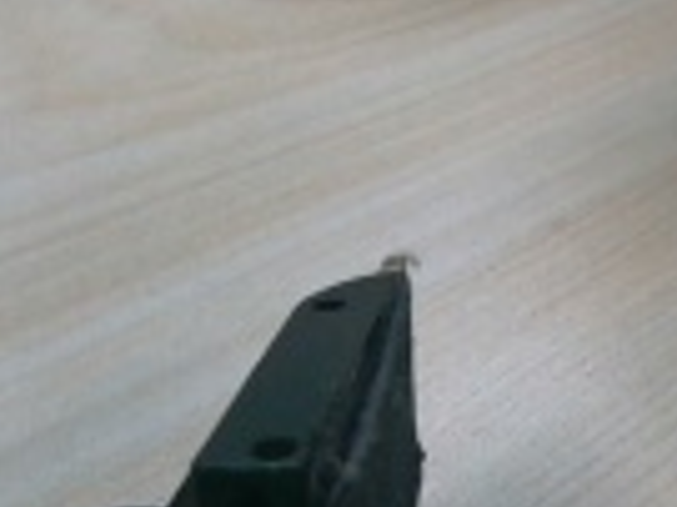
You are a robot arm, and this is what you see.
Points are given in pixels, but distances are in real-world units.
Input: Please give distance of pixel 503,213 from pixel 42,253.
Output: Approx. 61 mm
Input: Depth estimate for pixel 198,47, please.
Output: Approx. 170 mm
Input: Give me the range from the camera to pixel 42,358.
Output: Approx. 139 mm
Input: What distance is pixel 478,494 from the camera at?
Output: Approx. 132 mm
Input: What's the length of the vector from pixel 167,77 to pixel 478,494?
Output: Approx. 76 mm
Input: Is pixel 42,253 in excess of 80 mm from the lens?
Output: Yes
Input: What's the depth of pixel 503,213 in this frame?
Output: Approx. 157 mm
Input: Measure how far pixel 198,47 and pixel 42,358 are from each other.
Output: Approx. 55 mm
